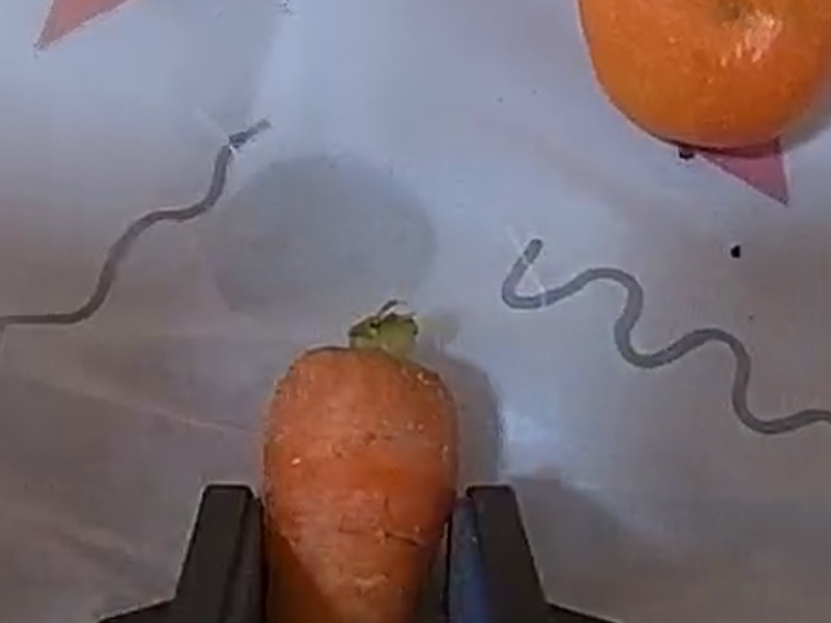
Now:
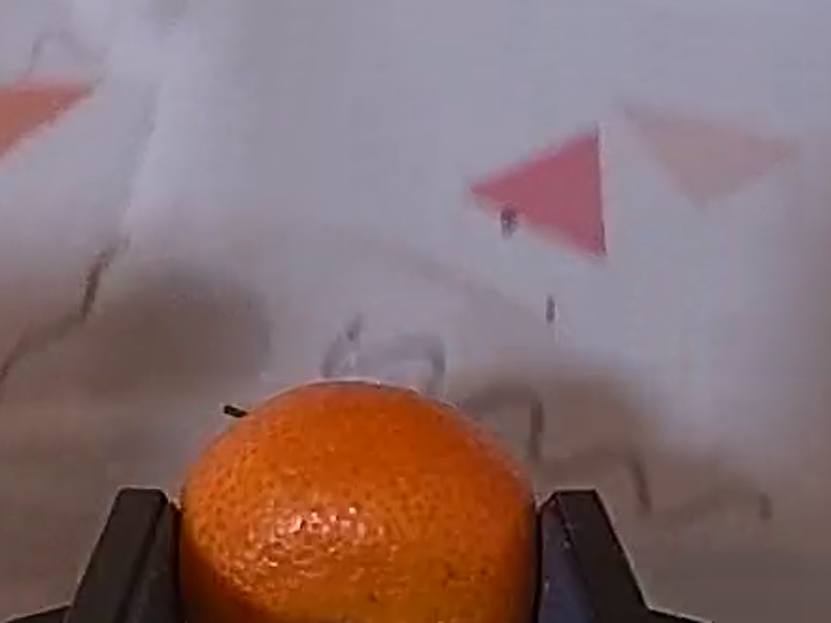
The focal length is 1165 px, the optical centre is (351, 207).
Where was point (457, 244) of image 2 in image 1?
[634, 171]
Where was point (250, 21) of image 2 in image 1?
out of view
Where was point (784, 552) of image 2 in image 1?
out of view
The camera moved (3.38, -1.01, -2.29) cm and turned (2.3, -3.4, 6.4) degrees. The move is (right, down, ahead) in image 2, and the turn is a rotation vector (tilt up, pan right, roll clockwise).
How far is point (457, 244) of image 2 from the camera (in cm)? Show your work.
Match in image 1: (634, 171)
Lens distortion: small
With the camera's turn undone = (634, 171) rotated by (-2.3, 3.4, -6.4) degrees = (705, 182)
Disparity in x = 705 - 457 = 248 px
Pixels from centre = 705 - 351 = 354 px
Depth = (focal length × move right - pixels from centre × move ahead) / disparity = (1165 × 3.38 - 354 × (-2.29)) / 248 = (3937.7 - (-810.66)) / 248 = 4748.36 / 248 = 19.1 cm
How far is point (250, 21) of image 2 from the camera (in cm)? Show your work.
Match in image 1: out of view, so can't triangulate
Depth by eye ≈ 22.8 cm
